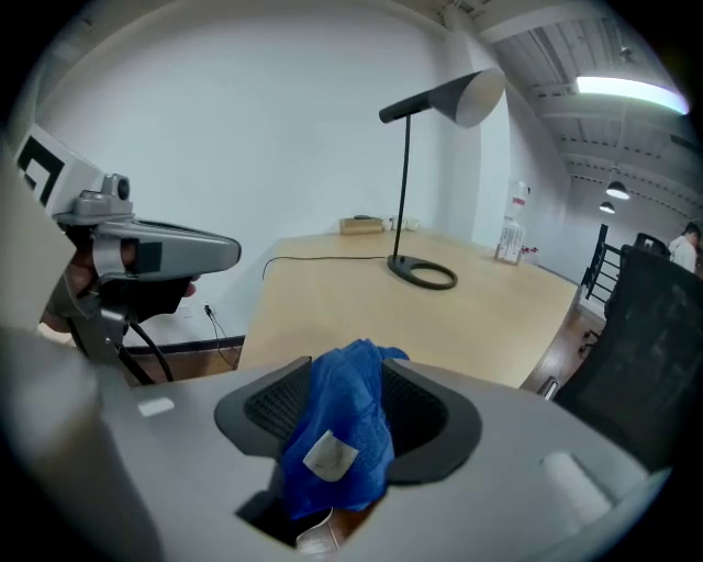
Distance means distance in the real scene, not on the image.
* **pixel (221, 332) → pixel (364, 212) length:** 1325 mm
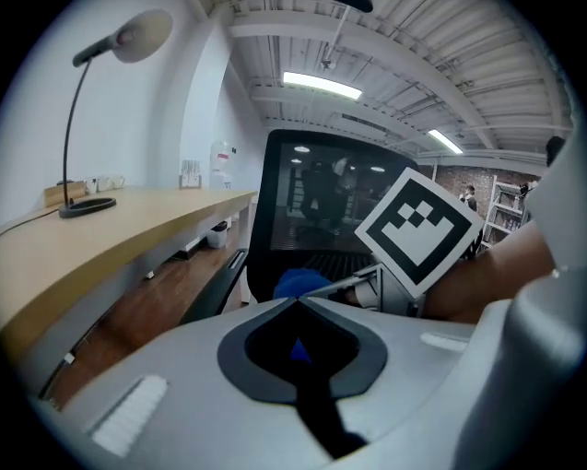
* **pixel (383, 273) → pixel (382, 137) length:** 5191 mm
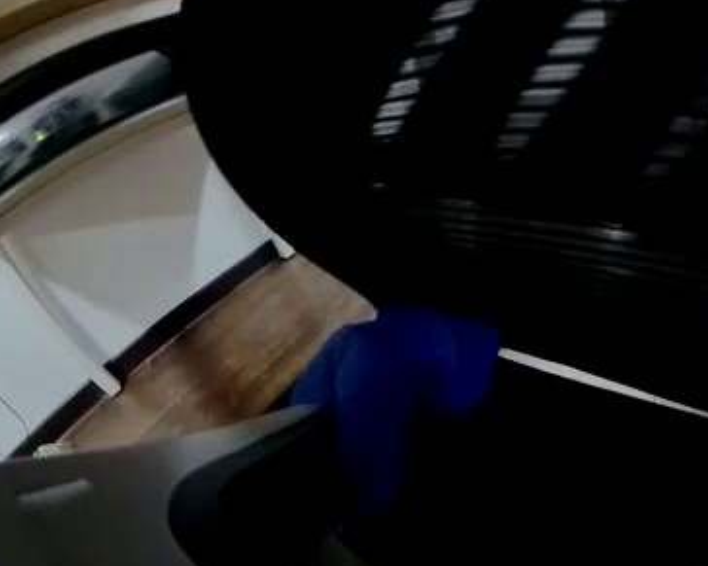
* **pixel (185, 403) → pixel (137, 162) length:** 809 mm
